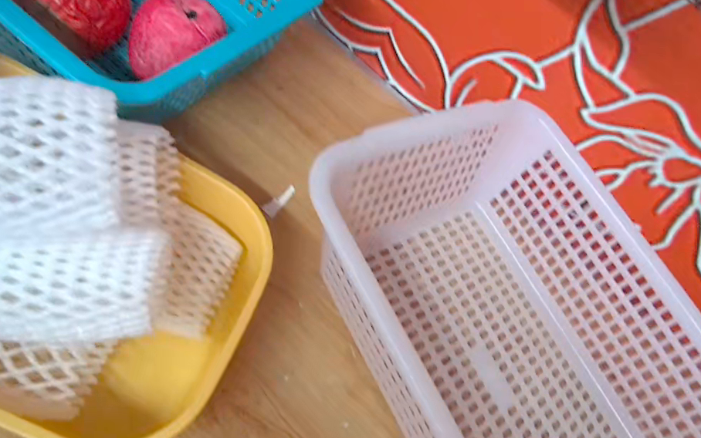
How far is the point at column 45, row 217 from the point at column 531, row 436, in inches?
approximately 14.4in
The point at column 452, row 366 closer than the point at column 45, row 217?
no
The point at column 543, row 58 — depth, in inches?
approximately 19.1in
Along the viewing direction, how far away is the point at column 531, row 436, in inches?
approximately 16.2in
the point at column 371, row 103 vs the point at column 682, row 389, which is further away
the point at column 371, row 103
